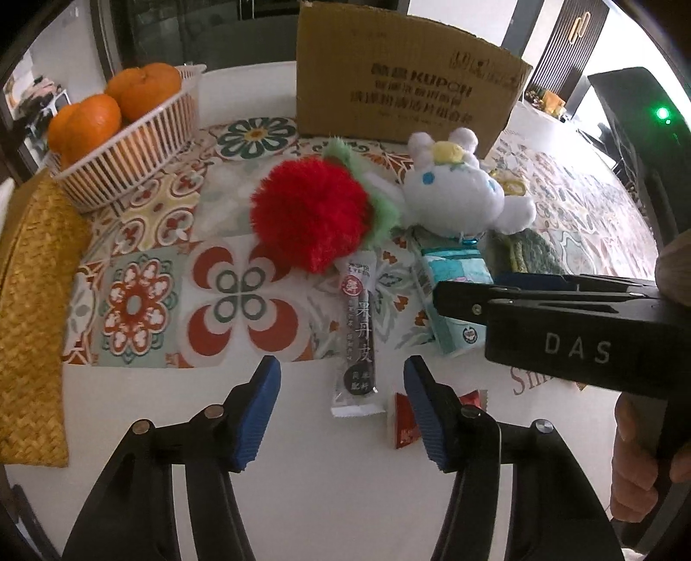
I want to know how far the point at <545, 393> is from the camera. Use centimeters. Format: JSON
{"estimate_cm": 16.1}
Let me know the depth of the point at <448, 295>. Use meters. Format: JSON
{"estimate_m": 0.127}
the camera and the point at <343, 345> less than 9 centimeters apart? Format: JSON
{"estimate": false}
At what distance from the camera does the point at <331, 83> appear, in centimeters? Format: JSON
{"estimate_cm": 19.1}
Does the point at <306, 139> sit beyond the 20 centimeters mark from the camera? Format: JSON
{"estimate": true}
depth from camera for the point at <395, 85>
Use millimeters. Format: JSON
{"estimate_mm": 192}
